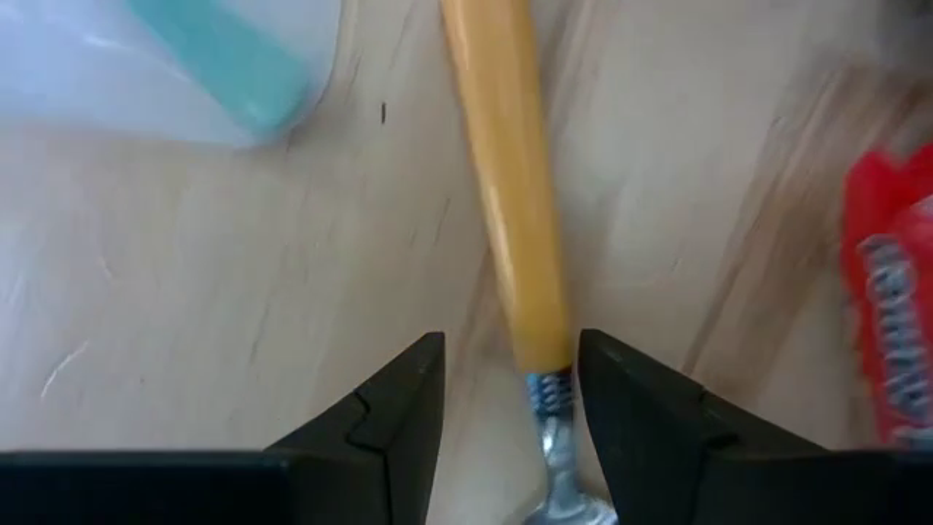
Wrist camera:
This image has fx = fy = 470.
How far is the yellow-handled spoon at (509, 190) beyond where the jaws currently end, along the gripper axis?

About 0.8 centimetres.

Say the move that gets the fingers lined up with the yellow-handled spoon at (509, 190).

0.1 centimetres left / 3.5 centimetres up.

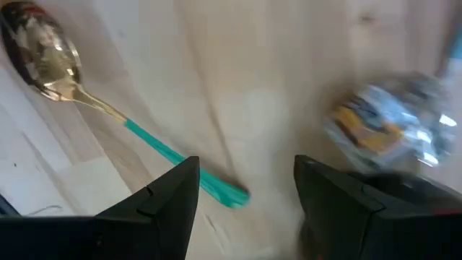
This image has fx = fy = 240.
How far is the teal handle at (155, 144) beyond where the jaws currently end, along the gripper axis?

About 5.9 centimetres.

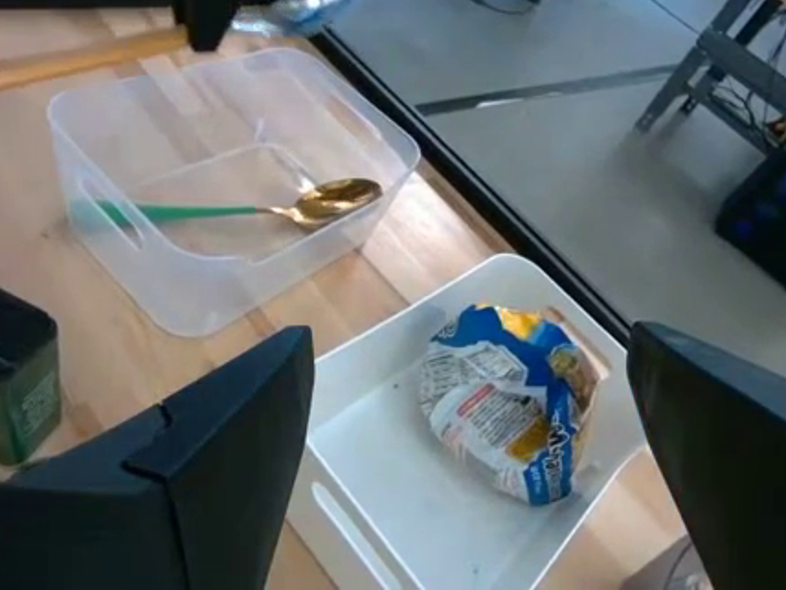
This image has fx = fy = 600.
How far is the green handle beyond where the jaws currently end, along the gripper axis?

About 31.9 centimetres.

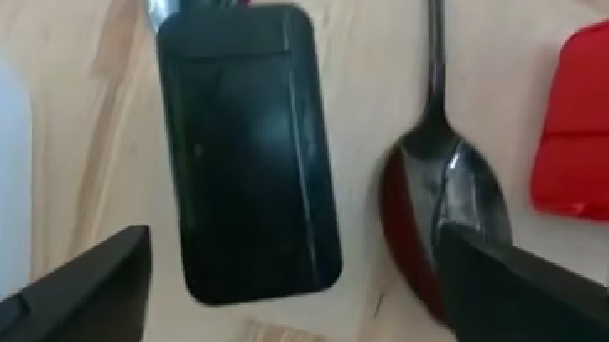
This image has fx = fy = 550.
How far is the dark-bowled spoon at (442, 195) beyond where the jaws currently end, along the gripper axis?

About 5.7 centimetres.

